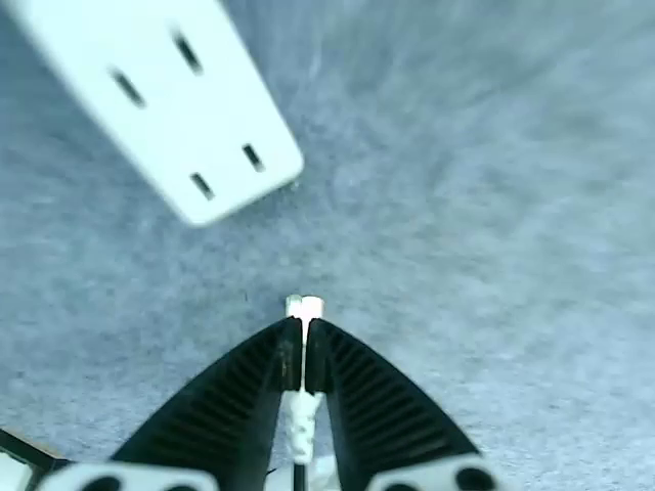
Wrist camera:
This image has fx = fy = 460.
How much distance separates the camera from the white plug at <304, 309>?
About 14.9 cm
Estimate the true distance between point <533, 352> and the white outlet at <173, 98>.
About 16.1 cm
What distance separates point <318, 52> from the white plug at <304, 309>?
About 8.1 cm
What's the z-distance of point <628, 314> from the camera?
About 16.9 cm
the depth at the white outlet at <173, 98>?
About 7.8 cm
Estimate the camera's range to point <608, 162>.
About 12.0 cm
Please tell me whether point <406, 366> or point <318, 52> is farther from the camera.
Point <406, 366>
